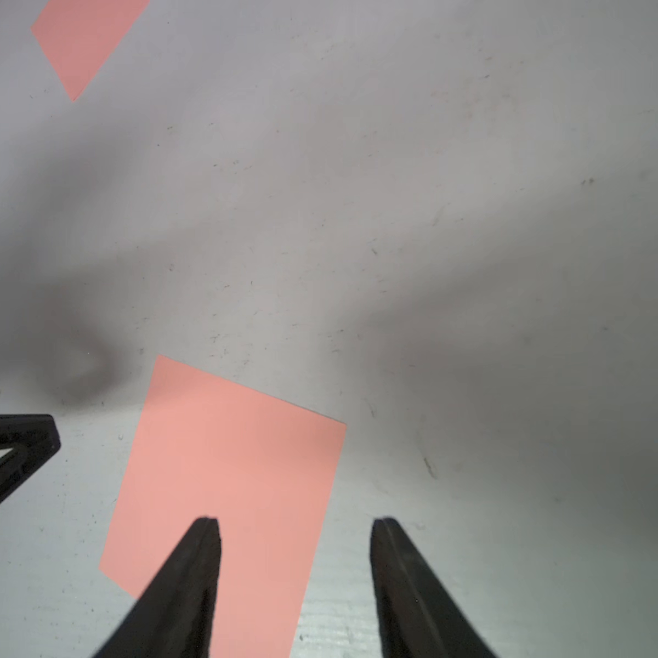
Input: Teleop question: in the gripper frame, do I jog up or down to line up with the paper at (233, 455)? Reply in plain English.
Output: In the gripper frame, the vertical direction toward the paper at (233, 455) is down.
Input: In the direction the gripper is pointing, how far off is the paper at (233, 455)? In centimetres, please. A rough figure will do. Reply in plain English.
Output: The paper at (233, 455) lies ahead of the gripper tips, along the gripper axis, by 8 centimetres.
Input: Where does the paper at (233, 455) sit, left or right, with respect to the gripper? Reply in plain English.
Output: The paper at (233, 455) is positioned to the gripper's left.
